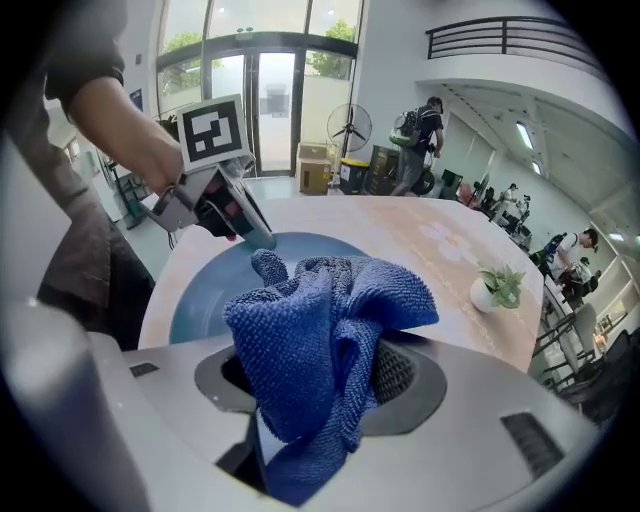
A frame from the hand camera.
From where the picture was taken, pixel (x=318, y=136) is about 251.4 centimetres away.
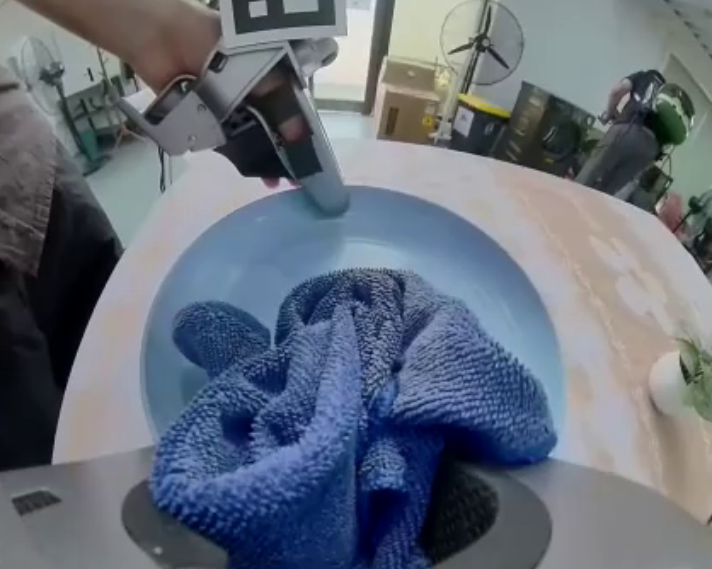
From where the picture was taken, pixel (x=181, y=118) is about 13.2 centimetres away.
